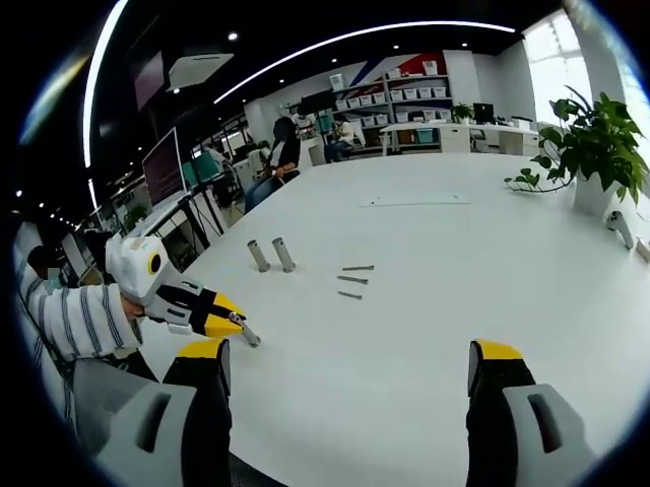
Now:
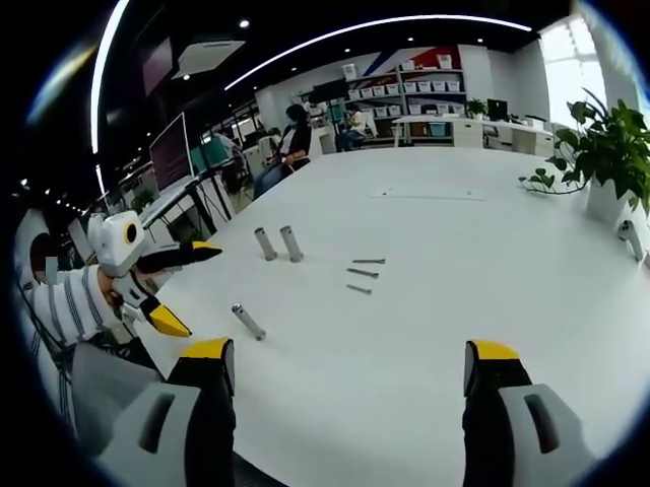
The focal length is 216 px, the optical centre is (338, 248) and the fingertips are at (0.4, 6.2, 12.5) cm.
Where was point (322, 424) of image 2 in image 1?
[318, 425]
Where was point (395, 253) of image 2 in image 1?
[385, 259]
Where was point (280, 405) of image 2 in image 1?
[277, 408]
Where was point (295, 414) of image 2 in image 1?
[291, 416]
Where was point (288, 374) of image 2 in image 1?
[284, 378]
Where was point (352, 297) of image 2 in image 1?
[344, 303]
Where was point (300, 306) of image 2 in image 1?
[293, 314]
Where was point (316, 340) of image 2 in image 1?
[310, 345]
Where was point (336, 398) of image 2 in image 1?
[331, 399]
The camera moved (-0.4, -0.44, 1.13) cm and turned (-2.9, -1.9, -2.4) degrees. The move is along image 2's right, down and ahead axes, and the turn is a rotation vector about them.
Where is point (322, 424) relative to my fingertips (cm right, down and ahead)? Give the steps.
Same point in image 1: (318, 425)
Lens distortion: large, but it mostly cancels out here
With the camera's turn undone = (318, 425) rotated by (2.9, 1.9, 2.4) degrees = (319, 406)
Shift in y = 406 − 424 = -18 px
Pixels from centre = 406 − 248 = 158 px
Depth = (focal length × move down − pixels from centre × move ahead) ÷ shift = (216 × (-0.44) − 158 × 1.13) ÷ (-18) = (-95.04 − 178.54) ÷ (-18) = -273.58 ÷ (-18) = 15.2 cm
Right of the camera ≈ -1.5 cm
Down from the camera ≈ 16.5 cm
Offset = (right, down, depth) − fingertips = (-1.5, 16.5, 15.2) − (0.4, 6.2, 12.5) = (-1.9, 10.3, 2.7) cm
Between the fingers? no
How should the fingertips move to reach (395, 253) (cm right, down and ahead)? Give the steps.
Same point in image 1: (385, 259)
Lens distortion: small
With the camera's turn undone = (385, 259) rotated by (2.9, 1.9, 2.4) degrees = (392, 250)
Shift in x = 392 − 395 = -3 px, too small to triangulate
Estimated depth ≈ 34.3 cm
Right of the camera ≈ 9.3 cm
Down from the camera ≈ 0.7 cm
Offset = (right, down, depth) − fingertips = (9.3, 0.7, 34.3) − (0.4, 6.2, 12.5) = (8.9, -5.5, 21.8) cm
Between the fingers? no
